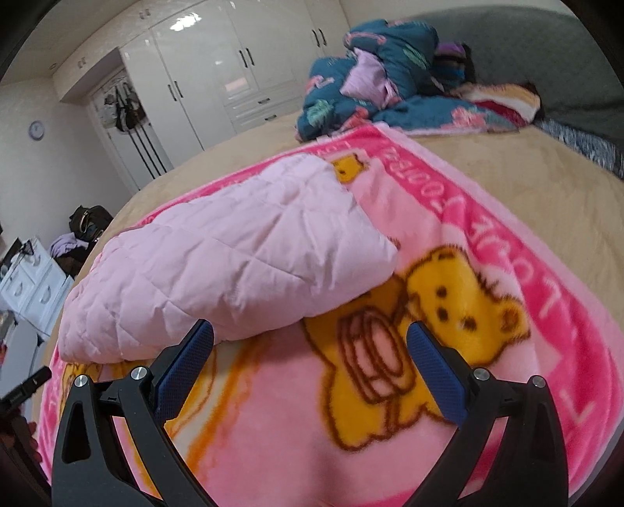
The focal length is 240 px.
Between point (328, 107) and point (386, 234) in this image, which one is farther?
point (328, 107)

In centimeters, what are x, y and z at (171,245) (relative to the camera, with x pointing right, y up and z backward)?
(-16.1, 1.3, -24.4)

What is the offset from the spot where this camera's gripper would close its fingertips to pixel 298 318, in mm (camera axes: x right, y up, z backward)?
(-12, -19, -82)

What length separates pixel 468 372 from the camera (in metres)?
0.07

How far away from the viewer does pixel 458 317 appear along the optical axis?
0.18 m

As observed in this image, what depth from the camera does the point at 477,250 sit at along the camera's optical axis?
22.7 cm

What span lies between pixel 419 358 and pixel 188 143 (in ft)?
8.96

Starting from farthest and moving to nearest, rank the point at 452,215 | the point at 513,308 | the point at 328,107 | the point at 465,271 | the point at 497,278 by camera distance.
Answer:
the point at 328,107
the point at 452,215
the point at 465,271
the point at 497,278
the point at 513,308

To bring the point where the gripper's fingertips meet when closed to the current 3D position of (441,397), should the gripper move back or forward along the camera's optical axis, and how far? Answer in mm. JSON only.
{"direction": "back", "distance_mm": 60}

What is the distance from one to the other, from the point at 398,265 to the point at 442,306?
7.0 cm

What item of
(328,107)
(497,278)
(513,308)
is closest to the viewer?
(513,308)

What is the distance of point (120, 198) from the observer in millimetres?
2412

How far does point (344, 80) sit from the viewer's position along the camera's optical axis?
0.70m

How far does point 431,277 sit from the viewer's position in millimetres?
225

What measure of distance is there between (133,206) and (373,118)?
1.26 m

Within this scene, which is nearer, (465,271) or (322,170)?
(465,271)

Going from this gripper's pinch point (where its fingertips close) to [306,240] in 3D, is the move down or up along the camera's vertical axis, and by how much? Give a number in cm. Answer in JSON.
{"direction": "up", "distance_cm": 5.0}

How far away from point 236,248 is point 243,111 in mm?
2480

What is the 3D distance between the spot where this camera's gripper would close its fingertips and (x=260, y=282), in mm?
79

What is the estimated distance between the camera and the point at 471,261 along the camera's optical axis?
21.9cm

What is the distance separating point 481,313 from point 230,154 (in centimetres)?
114.2

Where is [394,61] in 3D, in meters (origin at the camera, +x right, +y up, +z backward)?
(0.300, 0.695, -0.601)

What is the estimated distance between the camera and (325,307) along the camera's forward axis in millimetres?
208

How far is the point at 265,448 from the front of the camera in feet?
0.49

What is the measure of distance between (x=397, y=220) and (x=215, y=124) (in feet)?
8.12

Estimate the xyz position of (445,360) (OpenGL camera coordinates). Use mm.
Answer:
(51, -40, -75)

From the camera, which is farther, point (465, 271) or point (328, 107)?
point (328, 107)
